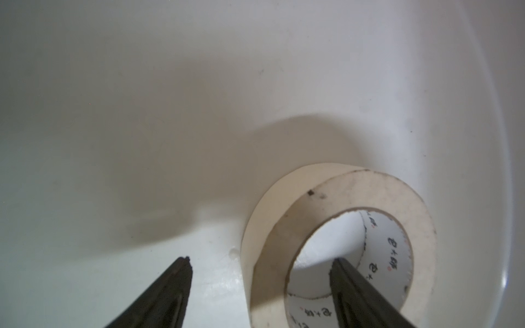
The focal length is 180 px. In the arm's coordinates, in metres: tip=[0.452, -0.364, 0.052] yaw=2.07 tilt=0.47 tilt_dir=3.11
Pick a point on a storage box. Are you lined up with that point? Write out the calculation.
Storage box: at (256, 70)
Where the gripper would land: (261, 266)
Error right in the picture ≈ 0.002 m
Error up in the picture ≈ 0.100 m
Picture right, in the arm's axes = (cos(yaw), sin(yaw)) = (cos(2.07), sin(2.07)) = (-0.479, 0.878)
Picture up, in the arm's axes = (-sin(yaw), cos(yaw)) = (-0.878, -0.479)
Move = error right · picture right + error up · picture up = 0.002 · (-0.479, 0.878) + 0.100 · (-0.878, -0.479) = (-0.089, -0.046) m
Goal = tip + move = (0.452, -0.364) + (-0.089, -0.046) = (0.363, -0.410) m
Distance to move = √((-0.089)² + (-0.046)²) = 0.100 m
Lined up (within 0.02 m)? 0.100 ≥ 0.02, so no
